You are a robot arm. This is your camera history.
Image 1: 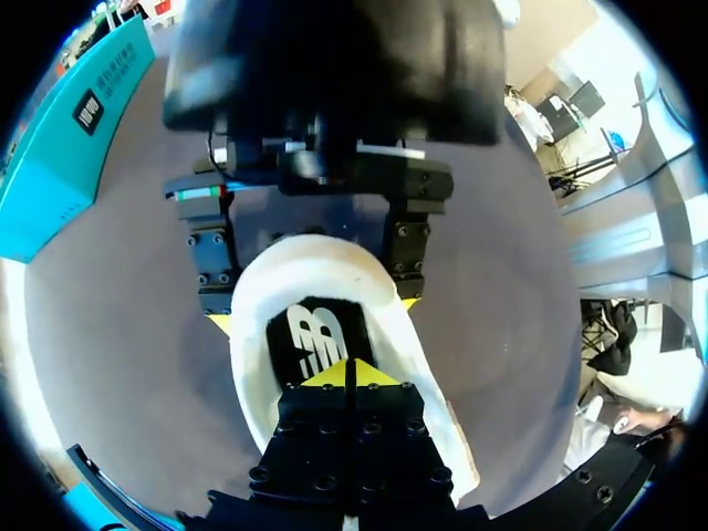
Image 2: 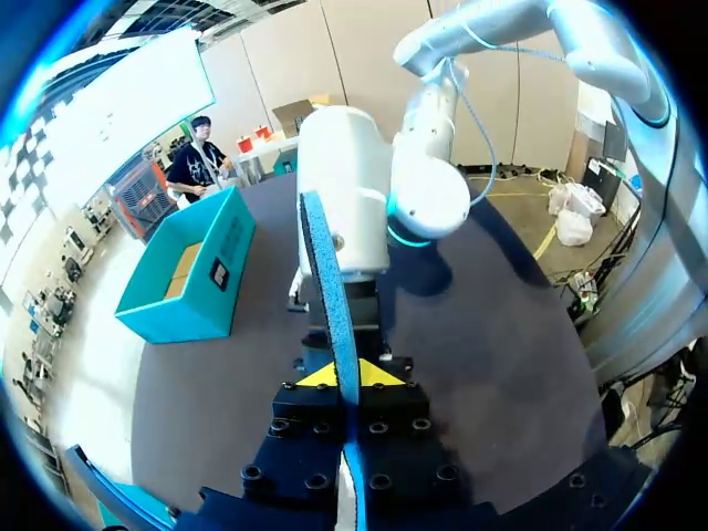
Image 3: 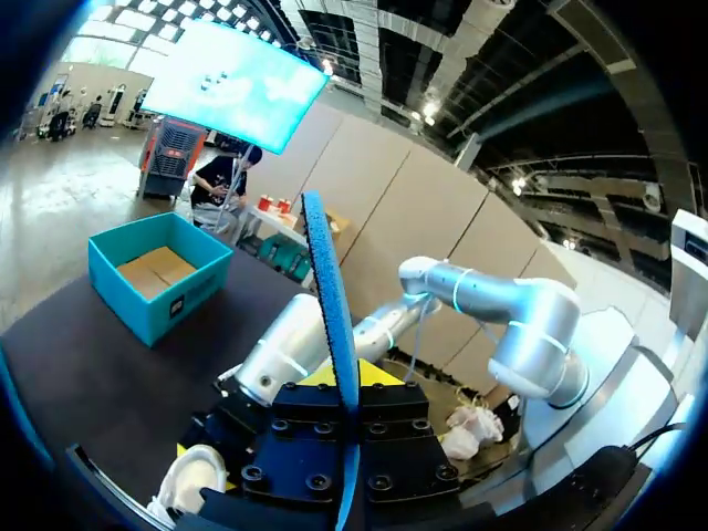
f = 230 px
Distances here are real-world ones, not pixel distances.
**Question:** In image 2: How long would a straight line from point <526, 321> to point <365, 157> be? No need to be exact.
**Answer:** Approximately 358 mm.

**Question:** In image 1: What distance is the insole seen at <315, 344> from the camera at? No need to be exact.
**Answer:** It's about 129 mm away.

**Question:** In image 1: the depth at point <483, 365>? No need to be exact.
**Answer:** Somewhere near 191 mm.

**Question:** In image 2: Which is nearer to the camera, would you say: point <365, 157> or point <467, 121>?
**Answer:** Point <365, 157> is closer to the camera.

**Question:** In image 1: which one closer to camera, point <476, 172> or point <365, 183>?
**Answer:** Point <365, 183> is closer to the camera.

